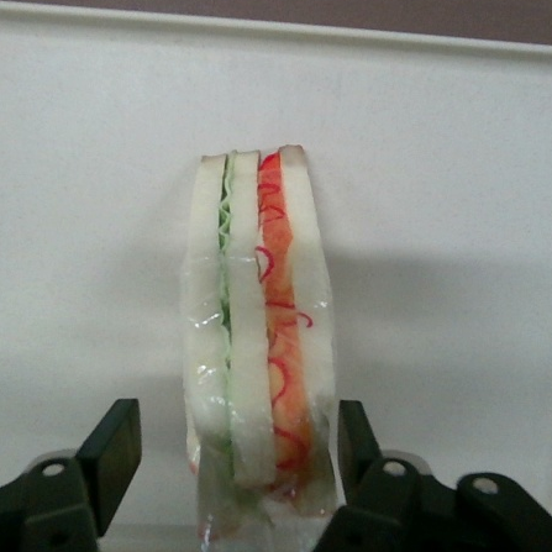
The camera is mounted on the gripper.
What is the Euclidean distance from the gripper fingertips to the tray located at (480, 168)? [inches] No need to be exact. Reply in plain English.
About 6 inches straight-line.
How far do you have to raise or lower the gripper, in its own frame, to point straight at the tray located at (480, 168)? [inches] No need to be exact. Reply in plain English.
It's 3 inches up.
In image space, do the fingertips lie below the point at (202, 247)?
Yes.
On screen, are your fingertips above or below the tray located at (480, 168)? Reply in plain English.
The fingertips appear below the tray located at (480, 168) in the photo.
